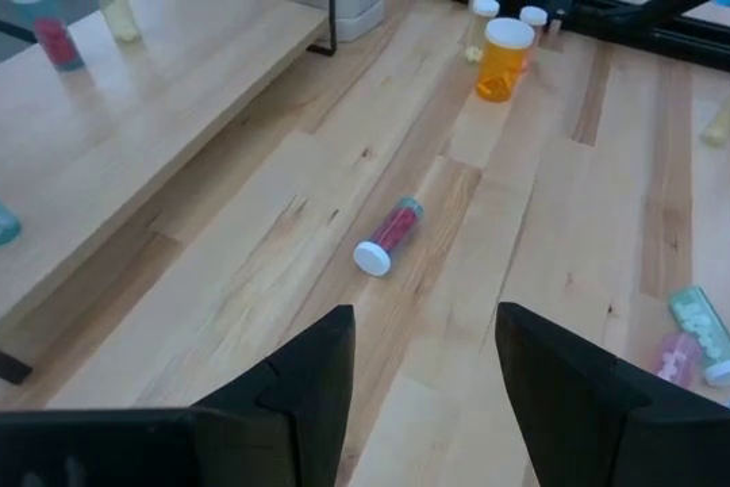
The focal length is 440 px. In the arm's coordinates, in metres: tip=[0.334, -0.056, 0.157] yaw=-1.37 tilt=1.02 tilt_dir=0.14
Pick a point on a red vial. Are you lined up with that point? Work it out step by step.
Red vial: pixel (373, 250)
Going straight down, the gripper lands at: (374, 470)
Error right in the image: about -0.005 m
Error up in the image: about 0.131 m
Image right, in the arm's axes = (cos(yaw), sin(yaw)) = (cos(-1.37), sin(-1.37)) = (0.199, -0.980)
Image up, in the arm's axes = (-sin(yaw), cos(yaw)) = (0.980, 0.199)
Move = error right * image right + error up * image up = -0.005 * (0.199, -0.980) + 0.131 * (0.980, 0.199) = (0.127, 0.031) m
New position = tip + move = (0.334, -0.056) + (0.127, 0.031) = (0.461, -0.025) m
Distance to move = sqrt(0.127^2 + 0.031^2) = 0.131 m
Lined up (within 0.02 m)? 0.131 >= 0.02, so no
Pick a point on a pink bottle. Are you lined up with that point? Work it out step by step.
Pink bottle: pixel (680, 352)
Going straight down, the gripper lands at: (374, 470)
Error right in the image: about 0.197 m
Error up in the image: about 0.070 m
Image right, in the arm's axes = (cos(yaw), sin(yaw)) = (cos(-1.37), sin(-1.37)) = (0.199, -0.980)
Image up, in the arm's axes = (-sin(yaw), cos(yaw)) = (0.980, 0.199)
Move = error right * image right + error up * image up = 0.197 * (0.199, -0.980) + 0.070 * (0.980, 0.199) = (0.108, -0.179) m
New position = tip + move = (0.334, -0.056) + (0.108, -0.179) = (0.442, -0.235) m
Distance to move = sqrt(0.108^2 + (-0.179)^2) = 0.209 m
Lined up (within 0.02 m)? 0.209 >= 0.02, so no
